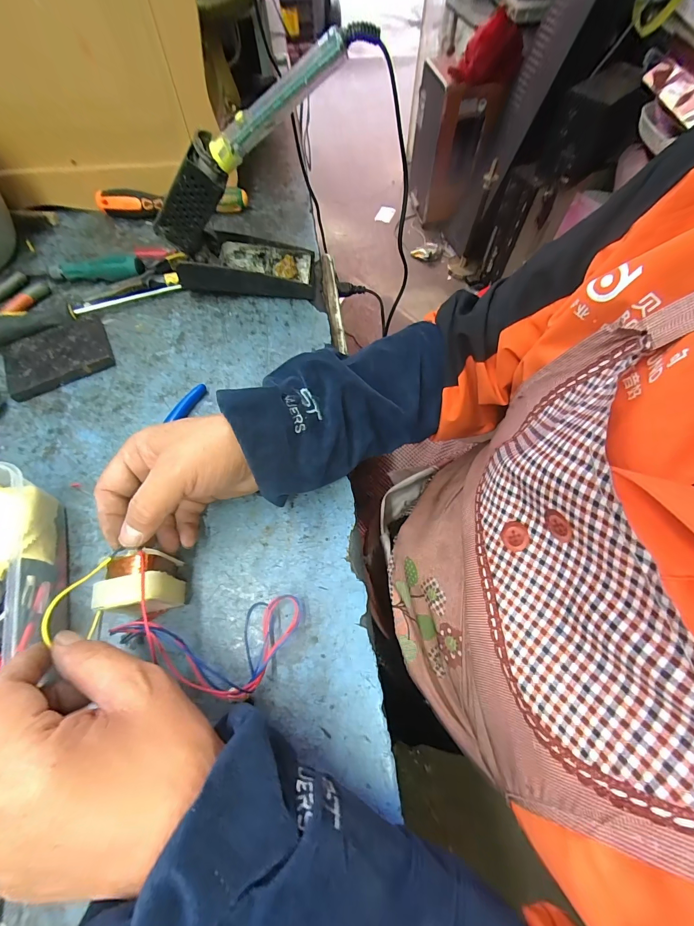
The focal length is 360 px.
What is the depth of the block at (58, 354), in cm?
40.1
